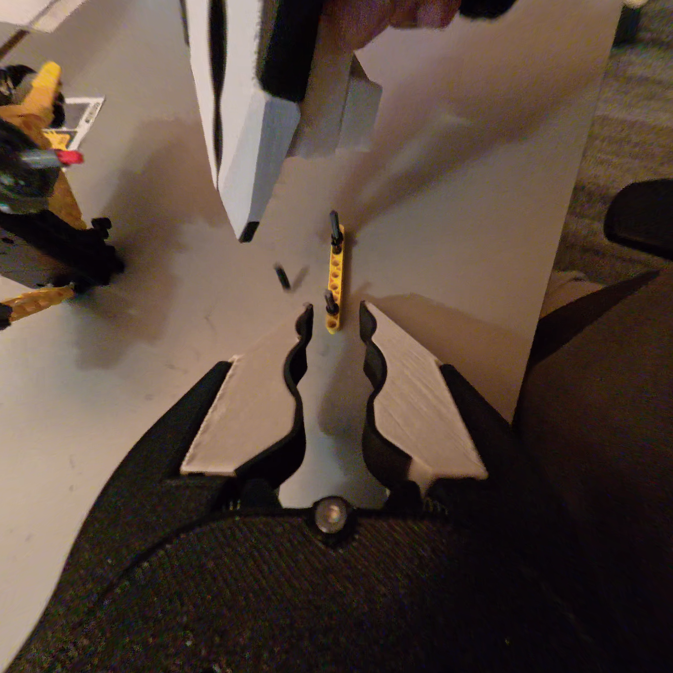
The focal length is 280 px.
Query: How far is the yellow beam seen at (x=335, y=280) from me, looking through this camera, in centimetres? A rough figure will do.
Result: I'd say 17 centimetres.
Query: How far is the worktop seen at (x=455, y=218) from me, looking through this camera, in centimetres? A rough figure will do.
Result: I'd say 18 centimetres.
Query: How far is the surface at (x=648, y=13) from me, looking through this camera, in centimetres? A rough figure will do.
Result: I'd say 123 centimetres.
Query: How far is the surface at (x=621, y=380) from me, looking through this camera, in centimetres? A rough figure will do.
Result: I'd say 12 centimetres.
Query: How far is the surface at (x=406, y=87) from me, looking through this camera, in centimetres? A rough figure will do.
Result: I'd say 22 centimetres.
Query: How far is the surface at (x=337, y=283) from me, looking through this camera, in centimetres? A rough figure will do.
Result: I'd say 17 centimetres.
